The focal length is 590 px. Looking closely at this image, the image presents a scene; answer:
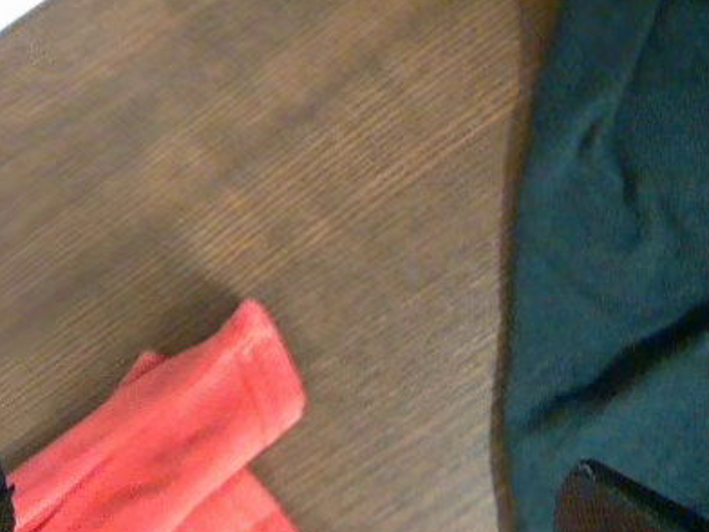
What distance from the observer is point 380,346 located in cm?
20.8

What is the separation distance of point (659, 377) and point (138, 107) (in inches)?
8.17

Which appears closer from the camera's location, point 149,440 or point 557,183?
point 149,440

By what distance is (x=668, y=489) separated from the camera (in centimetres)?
20.1

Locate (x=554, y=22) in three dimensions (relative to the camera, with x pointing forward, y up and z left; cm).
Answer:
(22.8, 9.0, -7.3)

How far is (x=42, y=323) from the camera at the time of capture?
204mm

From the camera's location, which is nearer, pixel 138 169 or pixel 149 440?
pixel 149 440

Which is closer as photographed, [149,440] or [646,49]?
[149,440]

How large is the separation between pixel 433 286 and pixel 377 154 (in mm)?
52

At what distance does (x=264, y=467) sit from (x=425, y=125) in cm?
13.6

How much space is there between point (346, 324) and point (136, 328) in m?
0.076

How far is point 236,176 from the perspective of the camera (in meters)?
0.215

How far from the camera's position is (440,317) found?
0.211 meters

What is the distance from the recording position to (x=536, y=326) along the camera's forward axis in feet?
0.686

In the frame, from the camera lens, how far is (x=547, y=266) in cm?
21.2

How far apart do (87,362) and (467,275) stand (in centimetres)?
14.0

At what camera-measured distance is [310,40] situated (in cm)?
22.4

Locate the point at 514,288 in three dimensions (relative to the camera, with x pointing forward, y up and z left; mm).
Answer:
(212, -8, -55)

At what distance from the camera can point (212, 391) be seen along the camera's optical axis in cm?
18.8

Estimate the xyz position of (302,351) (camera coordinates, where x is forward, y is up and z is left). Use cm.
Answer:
(20.7, -3.0, 1.9)

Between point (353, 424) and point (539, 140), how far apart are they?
4.73 inches
